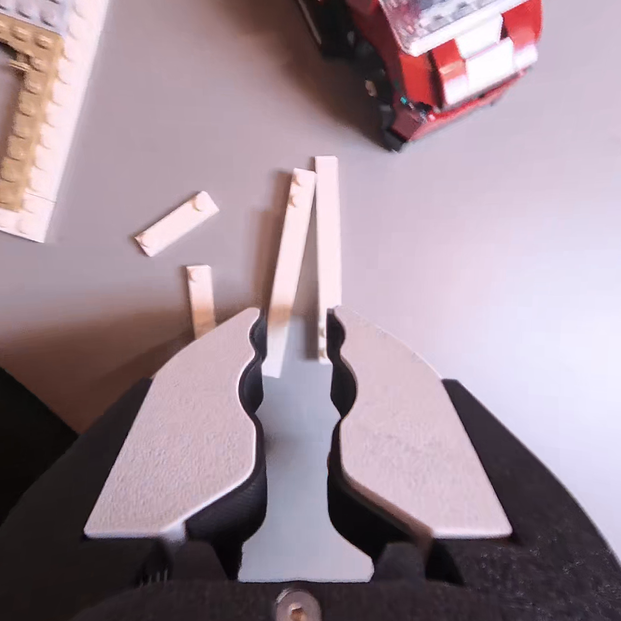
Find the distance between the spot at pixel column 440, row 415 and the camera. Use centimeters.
Roughly 8.4cm
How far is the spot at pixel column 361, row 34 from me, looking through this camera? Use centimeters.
Roughly 14.2cm
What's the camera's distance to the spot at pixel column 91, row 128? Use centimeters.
Roughly 15.3cm
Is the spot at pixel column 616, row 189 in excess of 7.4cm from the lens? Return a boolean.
True
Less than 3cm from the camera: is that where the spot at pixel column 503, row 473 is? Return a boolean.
False
